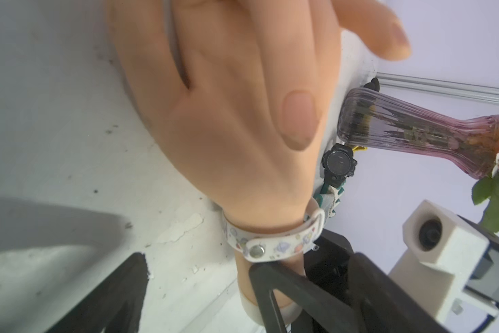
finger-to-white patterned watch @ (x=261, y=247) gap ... 3.3 cm
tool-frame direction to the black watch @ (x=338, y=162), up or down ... down
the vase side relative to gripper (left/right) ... right
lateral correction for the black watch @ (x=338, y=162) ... right by 15.0 cm
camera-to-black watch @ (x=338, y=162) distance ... 38.8 cm
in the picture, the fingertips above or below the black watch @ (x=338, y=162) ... below
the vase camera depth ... 41.0 cm
